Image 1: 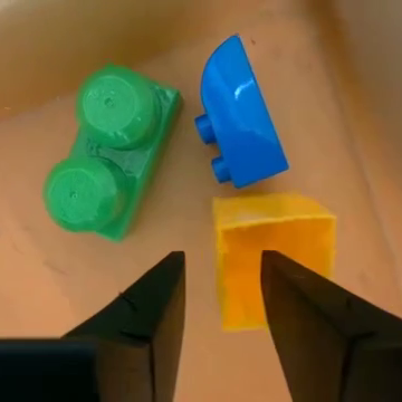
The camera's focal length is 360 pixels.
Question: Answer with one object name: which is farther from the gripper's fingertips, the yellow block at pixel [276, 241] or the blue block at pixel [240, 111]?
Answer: blue block

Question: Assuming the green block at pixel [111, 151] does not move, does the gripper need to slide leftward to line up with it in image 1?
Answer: yes

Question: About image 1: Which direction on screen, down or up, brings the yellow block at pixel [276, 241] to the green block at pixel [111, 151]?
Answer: up

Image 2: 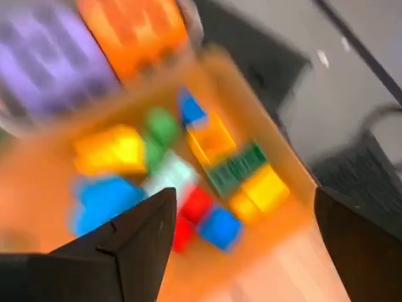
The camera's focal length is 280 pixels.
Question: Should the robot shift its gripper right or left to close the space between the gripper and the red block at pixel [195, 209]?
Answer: left

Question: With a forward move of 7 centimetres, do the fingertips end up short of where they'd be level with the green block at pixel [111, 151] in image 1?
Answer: no

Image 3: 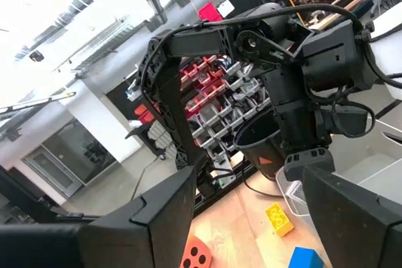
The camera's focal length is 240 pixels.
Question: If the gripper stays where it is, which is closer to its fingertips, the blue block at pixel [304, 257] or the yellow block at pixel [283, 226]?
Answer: blue block

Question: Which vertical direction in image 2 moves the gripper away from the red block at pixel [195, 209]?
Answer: up

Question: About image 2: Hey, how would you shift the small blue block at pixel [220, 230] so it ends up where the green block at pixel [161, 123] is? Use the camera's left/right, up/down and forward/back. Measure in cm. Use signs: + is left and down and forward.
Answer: [5.6, -9.5, 3.1]

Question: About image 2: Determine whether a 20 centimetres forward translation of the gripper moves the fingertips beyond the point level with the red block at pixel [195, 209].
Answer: yes

